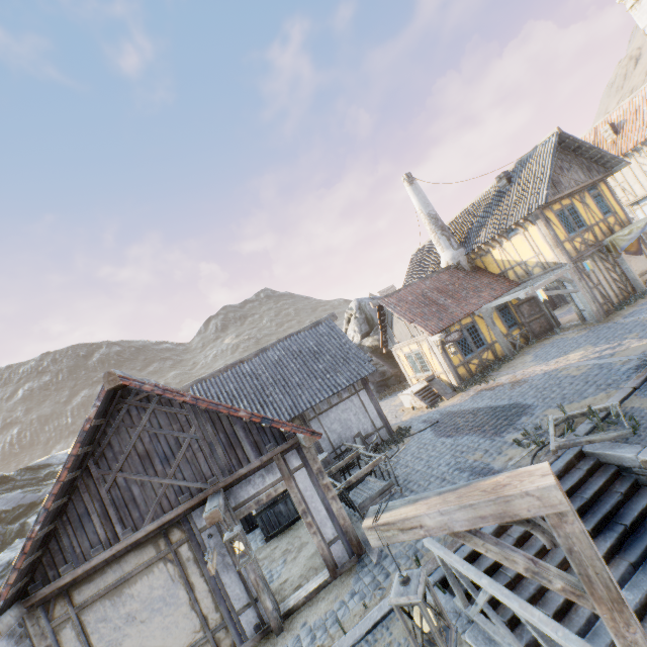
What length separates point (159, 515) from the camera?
20.9 feet

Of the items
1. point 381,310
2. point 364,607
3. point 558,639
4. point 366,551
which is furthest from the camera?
point 381,310

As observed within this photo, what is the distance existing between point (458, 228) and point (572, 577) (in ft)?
72.1

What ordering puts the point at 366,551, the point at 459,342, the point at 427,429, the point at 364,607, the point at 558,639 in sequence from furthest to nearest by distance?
1. the point at 459,342
2. the point at 427,429
3. the point at 366,551
4. the point at 364,607
5. the point at 558,639

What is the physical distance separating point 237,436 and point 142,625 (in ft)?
12.2

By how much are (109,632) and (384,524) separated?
22.6ft

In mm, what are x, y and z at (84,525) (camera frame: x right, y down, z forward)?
(-4455, 3758, 6027)

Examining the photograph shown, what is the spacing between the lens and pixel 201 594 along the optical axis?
6.45 m

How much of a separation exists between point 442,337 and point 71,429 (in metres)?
89.8

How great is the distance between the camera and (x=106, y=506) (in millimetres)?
6148

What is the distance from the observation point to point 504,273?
18062 mm

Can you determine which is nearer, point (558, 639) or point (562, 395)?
point (558, 639)

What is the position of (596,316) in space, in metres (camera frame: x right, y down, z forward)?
(12.42, -0.30, 14.70)

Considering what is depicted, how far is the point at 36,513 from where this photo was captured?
17.7m

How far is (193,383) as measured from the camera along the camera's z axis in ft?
44.7

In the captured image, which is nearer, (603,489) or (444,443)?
(603,489)

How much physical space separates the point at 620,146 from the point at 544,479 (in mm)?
28575

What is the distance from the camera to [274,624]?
6.39 metres

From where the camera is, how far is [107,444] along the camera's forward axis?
6414 millimetres

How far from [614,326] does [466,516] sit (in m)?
15.5

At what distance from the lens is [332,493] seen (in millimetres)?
7531

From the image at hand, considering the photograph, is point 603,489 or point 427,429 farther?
point 427,429

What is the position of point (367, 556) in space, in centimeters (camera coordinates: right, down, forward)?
(99, 524, 728)
